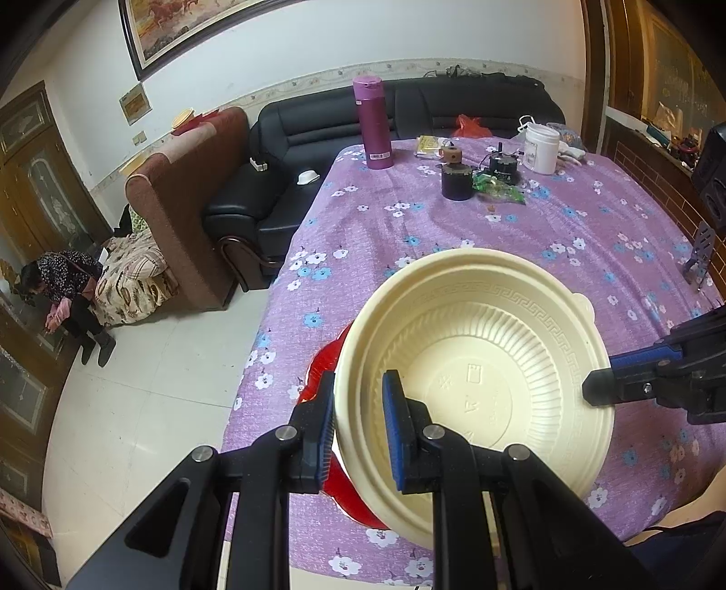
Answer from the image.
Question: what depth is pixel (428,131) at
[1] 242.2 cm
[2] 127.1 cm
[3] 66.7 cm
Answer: [2]

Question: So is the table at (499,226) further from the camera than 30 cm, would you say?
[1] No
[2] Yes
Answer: [2]

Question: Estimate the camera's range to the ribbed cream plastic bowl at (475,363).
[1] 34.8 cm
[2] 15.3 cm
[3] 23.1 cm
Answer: [2]

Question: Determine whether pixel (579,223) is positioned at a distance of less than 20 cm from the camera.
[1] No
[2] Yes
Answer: [1]

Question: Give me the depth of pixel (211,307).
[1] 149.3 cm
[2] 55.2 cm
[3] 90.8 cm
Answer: [1]

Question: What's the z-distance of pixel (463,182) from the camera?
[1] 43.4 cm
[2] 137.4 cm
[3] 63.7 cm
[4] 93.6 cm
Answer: [1]

